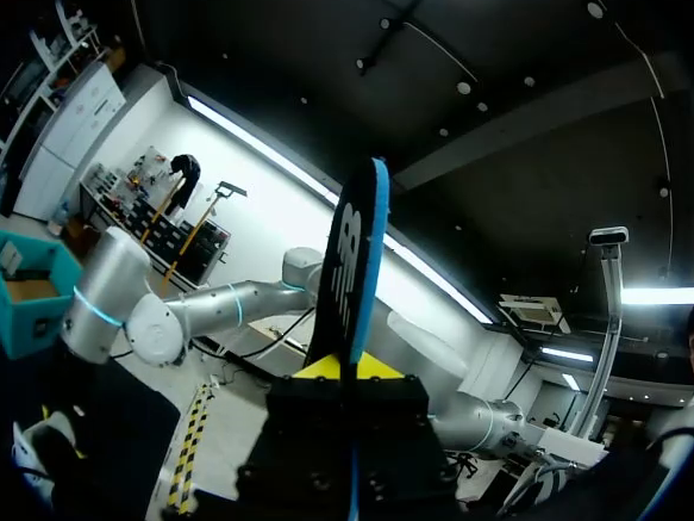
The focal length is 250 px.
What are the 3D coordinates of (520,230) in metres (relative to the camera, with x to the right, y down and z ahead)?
(2.363, -0.411, 2.806)

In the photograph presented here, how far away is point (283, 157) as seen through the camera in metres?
2.74

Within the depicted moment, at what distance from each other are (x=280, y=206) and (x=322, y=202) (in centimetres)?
57.0

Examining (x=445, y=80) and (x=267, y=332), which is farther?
(x=267, y=332)

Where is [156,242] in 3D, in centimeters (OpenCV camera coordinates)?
(-214.6, -20.8, 222.9)

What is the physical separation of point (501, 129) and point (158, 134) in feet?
13.97

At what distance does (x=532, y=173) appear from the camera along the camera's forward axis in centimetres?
195.8

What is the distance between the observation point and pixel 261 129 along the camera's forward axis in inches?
105.09

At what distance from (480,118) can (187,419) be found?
328.5cm

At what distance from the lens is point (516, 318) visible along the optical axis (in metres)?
3.78

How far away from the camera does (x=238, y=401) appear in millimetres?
2073

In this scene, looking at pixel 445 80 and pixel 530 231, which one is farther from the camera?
pixel 530 231

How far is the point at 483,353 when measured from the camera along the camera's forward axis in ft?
14.62

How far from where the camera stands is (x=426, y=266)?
341.9cm

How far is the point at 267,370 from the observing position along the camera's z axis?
3.08m

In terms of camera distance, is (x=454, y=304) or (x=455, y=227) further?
(x=454, y=304)

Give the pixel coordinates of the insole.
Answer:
[357, 245]

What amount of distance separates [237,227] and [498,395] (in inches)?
234.60
